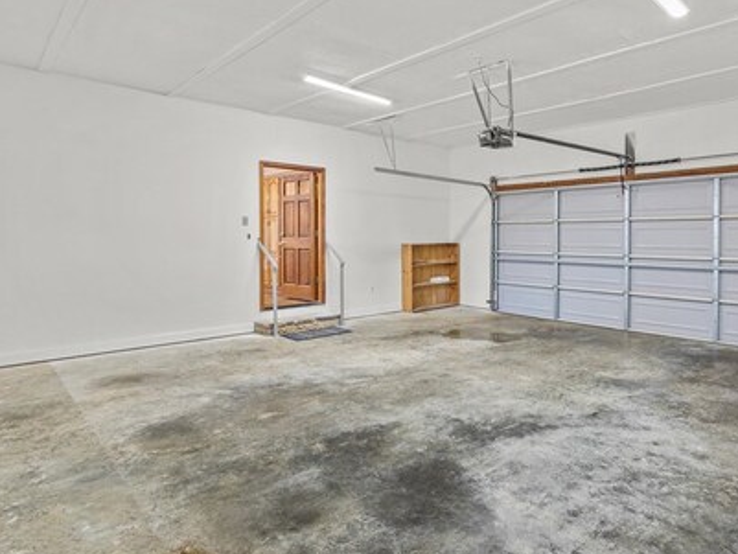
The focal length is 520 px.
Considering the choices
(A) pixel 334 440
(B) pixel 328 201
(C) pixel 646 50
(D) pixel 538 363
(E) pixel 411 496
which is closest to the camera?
(E) pixel 411 496

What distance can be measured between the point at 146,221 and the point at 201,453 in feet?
13.0

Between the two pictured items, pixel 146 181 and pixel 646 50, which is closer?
pixel 646 50

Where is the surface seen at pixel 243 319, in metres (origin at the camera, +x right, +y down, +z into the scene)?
(-1.60, 0.55, 7.40)

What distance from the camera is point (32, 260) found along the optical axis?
5.97 meters

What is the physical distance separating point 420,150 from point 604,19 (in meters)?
5.50

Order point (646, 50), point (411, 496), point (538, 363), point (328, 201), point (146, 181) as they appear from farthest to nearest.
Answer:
point (328, 201), point (146, 181), point (538, 363), point (646, 50), point (411, 496)

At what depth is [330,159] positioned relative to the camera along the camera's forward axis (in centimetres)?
814

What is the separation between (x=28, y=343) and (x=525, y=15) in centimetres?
576

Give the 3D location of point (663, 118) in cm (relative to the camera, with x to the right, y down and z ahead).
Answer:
(400, -215, 640)

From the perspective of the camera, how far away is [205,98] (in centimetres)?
675

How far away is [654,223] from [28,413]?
6946mm

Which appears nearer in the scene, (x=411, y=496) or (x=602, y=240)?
(x=411, y=496)

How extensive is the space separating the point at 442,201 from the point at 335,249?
8.21ft

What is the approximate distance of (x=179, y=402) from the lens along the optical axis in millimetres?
4421

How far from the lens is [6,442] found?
3.74m

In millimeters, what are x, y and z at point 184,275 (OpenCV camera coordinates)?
(-2188, -45, 6892)

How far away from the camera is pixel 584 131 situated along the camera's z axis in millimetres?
7375

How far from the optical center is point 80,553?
242 centimetres

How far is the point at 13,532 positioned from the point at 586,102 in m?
6.44

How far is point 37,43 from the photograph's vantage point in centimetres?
507

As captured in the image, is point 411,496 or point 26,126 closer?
point 411,496

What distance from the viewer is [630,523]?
2.24 m
